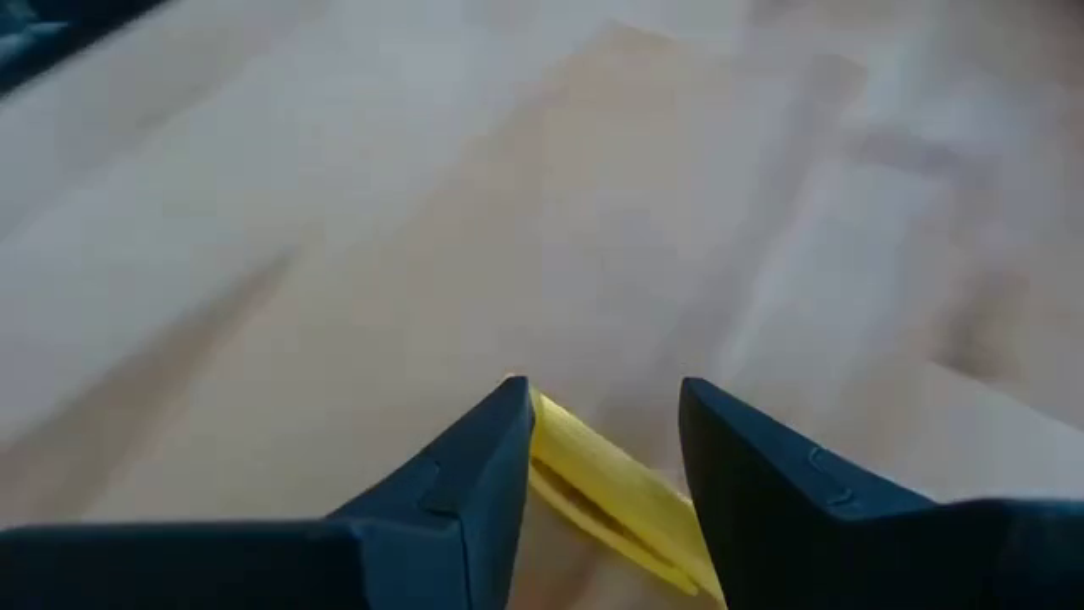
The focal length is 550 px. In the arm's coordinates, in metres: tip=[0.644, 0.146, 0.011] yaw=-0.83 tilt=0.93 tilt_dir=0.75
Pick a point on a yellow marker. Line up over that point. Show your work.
Yellow marker: at (668, 556)
Where the gripper would land: (602, 404)
Offset right in the picture ≈ 0.010 m
Offset up in the picture ≈ -0.027 m
Picture right, in the arm's axes = (cos(yaw), sin(yaw)) = (cos(-0.83), sin(-0.83)) = (0.675, -0.738)
Picture up, in the arm's axes = (-sin(yaw), cos(yaw)) = (0.738, 0.675)
Move = offset right · picture right + offset up · picture up = 0.010 · (0.675, -0.738) + (-0.027) · (0.738, 0.675) = (-0.013, -0.026) m
Target = tip + move = (0.644, 0.146) + (-0.013, -0.026) = (0.631, 0.120) m
Length of the move = √((-0.013)² + (-0.026)²) = 0.029 m
Already lined up (within 0.02 m)? 0.029 ≥ 0.02, so no
